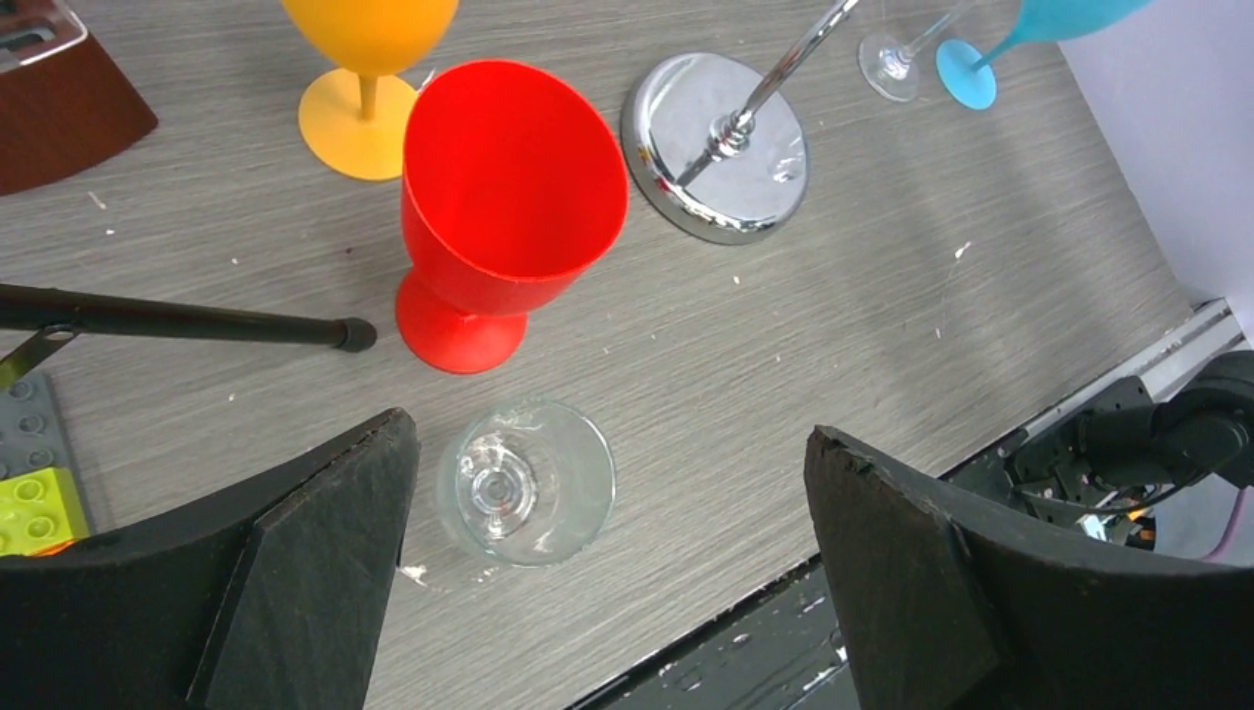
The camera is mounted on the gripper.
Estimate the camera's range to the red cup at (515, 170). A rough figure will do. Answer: 28 cm
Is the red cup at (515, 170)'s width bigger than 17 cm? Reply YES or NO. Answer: NO
